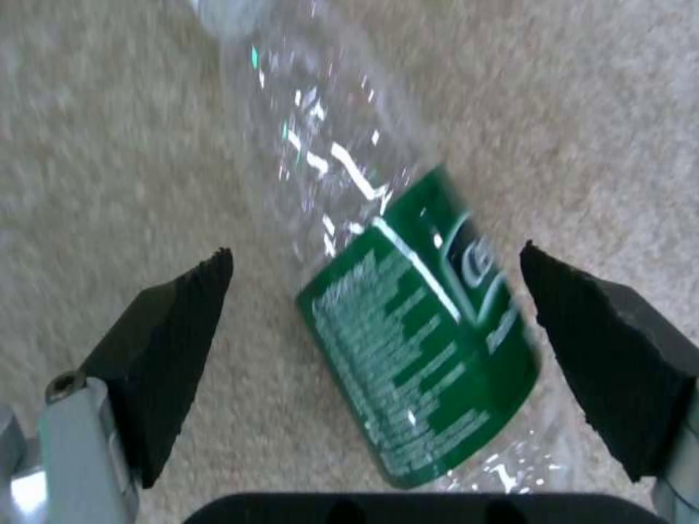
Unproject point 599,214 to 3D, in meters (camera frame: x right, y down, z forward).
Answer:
(0.112, -0.016, 0.158)

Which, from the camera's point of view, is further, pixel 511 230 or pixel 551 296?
pixel 511 230

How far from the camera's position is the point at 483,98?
0.501 ft

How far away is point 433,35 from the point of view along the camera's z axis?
15.1 cm

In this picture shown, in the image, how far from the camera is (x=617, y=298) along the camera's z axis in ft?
0.284

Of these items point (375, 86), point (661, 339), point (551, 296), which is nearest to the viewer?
point (661, 339)

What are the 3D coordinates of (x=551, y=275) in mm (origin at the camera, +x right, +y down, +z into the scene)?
(60, 3, 106)

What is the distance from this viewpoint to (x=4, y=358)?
4.26 inches

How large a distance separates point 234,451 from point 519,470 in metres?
0.109

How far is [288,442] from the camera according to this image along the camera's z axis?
12.2cm

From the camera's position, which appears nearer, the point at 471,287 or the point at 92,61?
the point at 471,287

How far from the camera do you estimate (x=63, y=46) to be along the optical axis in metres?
0.121

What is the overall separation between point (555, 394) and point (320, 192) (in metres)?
0.114

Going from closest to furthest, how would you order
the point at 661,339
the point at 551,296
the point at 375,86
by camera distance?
1. the point at 661,339
2. the point at 551,296
3. the point at 375,86

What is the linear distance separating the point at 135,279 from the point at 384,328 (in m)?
0.086

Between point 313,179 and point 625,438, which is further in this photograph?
point 313,179

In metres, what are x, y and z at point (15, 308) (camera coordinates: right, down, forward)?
(-0.105, 0.011, 0.110)

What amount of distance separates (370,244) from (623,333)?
5.9cm

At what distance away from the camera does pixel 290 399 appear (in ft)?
0.405

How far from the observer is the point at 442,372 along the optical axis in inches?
3.40

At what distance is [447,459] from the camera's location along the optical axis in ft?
0.288

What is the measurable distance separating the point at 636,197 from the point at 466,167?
3.39 inches

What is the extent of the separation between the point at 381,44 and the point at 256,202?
7.2 cm
